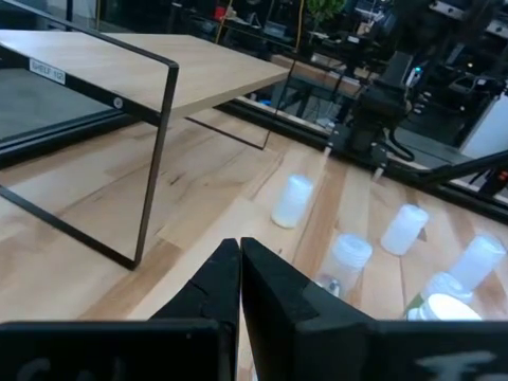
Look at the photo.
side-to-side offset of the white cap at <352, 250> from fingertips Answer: Right 12.5 centimeters
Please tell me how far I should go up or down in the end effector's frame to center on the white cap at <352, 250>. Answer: Down 10.2 centimeters
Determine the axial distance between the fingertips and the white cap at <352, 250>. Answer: 18.5 centimeters
